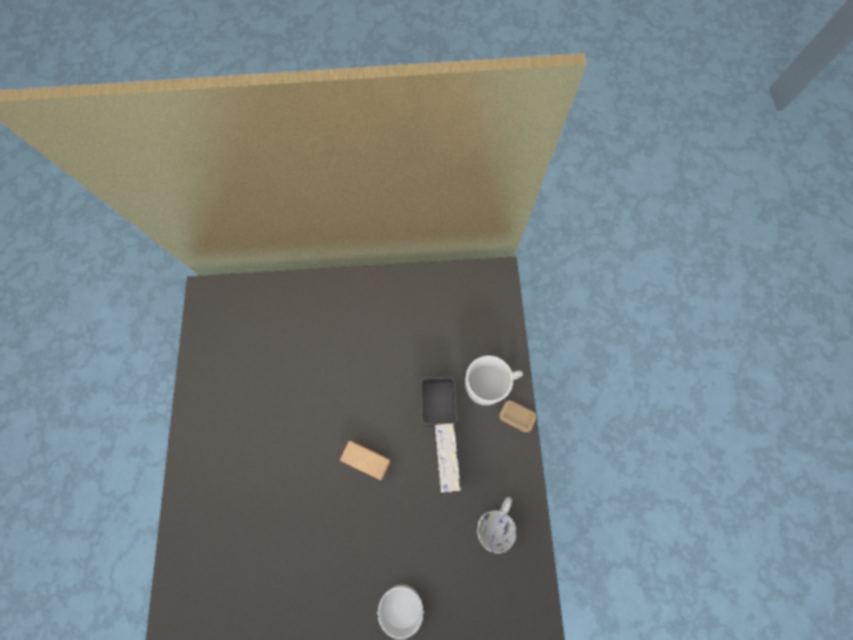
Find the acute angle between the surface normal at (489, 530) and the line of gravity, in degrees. 0
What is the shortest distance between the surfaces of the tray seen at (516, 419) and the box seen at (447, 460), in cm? 10.9
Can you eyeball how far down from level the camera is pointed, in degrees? 73
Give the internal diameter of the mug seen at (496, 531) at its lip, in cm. 7.3
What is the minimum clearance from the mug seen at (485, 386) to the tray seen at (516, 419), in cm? 1.4
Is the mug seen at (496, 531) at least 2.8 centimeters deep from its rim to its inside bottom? yes
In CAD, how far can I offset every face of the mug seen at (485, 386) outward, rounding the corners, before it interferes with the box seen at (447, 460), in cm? 7.2
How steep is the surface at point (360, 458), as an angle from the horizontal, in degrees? 1
